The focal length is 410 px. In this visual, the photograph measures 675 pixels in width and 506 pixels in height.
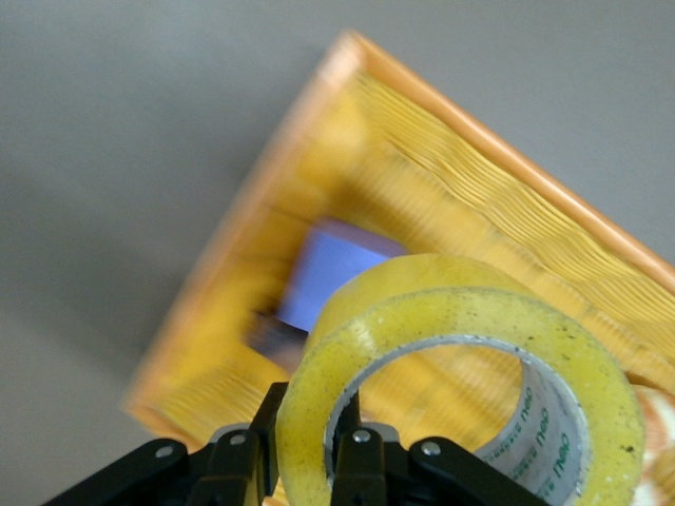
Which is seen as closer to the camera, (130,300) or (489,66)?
(489,66)

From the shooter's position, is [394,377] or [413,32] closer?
[413,32]

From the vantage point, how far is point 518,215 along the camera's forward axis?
24.2 cm

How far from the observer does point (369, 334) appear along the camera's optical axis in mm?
114

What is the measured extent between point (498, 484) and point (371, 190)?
0.210m

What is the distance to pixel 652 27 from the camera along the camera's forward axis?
25.2 cm

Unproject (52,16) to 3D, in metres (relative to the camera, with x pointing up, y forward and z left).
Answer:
(0.170, 0.288, 0.205)

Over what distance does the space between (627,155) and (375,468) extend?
10.67 inches

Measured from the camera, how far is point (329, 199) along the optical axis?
283 millimetres

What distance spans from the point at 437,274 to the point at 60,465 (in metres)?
0.405

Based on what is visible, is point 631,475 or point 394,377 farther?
point 394,377

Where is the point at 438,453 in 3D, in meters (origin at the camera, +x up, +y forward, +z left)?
(-0.052, 0.106, -0.026)

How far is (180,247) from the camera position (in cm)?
30.9

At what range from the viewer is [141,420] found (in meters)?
0.271

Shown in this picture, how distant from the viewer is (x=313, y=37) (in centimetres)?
27.3

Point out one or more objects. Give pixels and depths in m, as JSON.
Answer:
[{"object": "tape", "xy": [423, 287], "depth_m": 0.113}]

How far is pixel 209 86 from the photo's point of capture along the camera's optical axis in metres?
0.286

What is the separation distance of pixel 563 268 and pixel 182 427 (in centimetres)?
27.6
